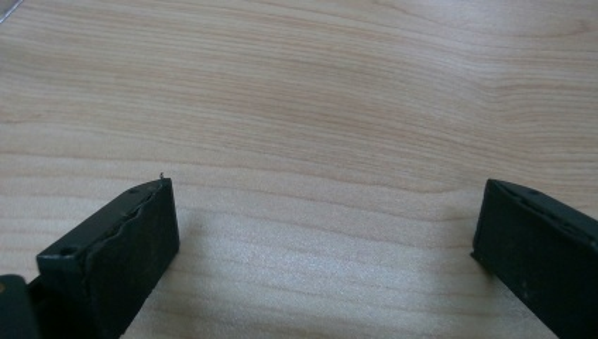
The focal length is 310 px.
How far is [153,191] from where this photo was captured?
7.3 cm

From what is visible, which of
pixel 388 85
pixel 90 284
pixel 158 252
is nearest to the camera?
pixel 90 284

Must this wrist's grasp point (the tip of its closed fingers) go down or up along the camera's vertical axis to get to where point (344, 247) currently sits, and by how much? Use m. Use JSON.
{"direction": "down", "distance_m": 0.018}

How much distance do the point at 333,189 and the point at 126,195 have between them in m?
0.06

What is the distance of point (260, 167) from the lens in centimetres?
10.9

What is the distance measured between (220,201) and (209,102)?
43mm

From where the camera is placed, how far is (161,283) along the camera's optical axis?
0.09m

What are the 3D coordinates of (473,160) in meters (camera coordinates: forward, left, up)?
(0.111, -0.064, 0.003)

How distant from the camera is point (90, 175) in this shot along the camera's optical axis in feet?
0.35

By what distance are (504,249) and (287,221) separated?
0.197 ft

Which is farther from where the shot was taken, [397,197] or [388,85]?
[388,85]

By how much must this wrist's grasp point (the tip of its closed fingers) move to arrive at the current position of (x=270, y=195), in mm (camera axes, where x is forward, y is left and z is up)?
(-8, 18, -2)

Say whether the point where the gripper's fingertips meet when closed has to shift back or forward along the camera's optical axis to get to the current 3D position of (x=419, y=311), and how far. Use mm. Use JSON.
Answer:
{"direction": "back", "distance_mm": 24}

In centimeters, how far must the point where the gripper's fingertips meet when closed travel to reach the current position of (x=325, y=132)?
2.1

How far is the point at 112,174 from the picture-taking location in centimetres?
10.8

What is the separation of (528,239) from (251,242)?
0.07m

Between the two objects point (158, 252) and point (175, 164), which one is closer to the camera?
point (158, 252)

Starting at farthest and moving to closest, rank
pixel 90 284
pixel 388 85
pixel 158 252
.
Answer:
pixel 388 85 > pixel 158 252 > pixel 90 284

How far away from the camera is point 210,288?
91mm

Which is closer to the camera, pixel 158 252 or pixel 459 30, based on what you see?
pixel 158 252

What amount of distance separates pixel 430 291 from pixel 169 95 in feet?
0.39

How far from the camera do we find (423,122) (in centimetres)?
11.8

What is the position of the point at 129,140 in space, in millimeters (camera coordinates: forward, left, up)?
(114, 63, 11)

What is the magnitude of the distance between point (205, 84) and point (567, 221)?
122 millimetres

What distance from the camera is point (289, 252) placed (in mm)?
96

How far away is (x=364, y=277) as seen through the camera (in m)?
0.09

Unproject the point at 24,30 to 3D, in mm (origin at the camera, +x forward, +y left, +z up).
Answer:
(141, 126, 64)
